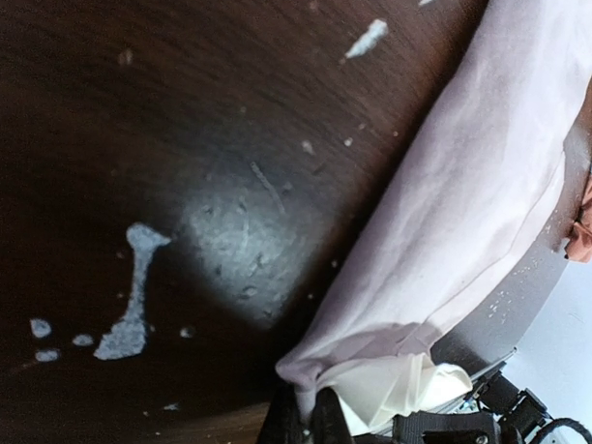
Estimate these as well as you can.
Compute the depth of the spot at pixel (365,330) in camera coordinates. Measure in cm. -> 9.4
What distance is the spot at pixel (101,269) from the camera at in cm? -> 4.8
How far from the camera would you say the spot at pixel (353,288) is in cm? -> 8.1
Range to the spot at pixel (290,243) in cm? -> 6.9
